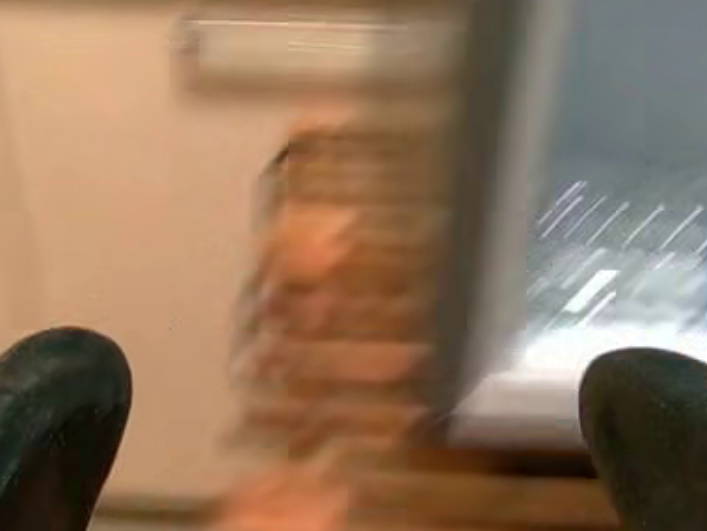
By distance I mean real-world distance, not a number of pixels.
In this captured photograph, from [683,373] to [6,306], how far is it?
2.662ft

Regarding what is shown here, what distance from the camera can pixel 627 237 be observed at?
1.135ft

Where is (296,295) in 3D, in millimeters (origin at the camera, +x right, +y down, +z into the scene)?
(-31, 16, 407)

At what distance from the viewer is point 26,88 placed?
0.67 meters

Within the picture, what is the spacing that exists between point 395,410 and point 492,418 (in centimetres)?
4.1

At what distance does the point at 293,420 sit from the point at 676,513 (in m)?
0.26

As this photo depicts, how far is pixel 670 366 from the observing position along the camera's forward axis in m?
0.09

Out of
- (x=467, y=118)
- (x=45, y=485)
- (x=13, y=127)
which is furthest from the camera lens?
(x=13, y=127)

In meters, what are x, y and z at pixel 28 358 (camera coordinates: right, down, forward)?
(-0.036, 0.010, 0.080)

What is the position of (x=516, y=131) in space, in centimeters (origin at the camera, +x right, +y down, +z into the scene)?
(5.6, -4.6, 27.1)

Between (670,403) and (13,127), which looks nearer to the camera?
(670,403)

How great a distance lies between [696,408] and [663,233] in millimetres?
283

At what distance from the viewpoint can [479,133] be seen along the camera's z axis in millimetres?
270

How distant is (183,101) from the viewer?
0.69 meters

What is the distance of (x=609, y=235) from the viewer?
34.7 centimetres

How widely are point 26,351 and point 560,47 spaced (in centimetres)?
22.3

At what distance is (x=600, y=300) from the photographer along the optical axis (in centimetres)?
34.3

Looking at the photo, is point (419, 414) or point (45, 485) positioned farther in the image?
point (419, 414)

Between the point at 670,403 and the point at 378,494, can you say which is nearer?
the point at 670,403

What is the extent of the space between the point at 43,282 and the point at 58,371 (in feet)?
2.47

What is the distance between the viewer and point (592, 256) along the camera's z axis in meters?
0.35

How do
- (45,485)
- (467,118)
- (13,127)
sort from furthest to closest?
1. (13,127)
2. (467,118)
3. (45,485)

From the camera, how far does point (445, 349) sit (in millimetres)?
310
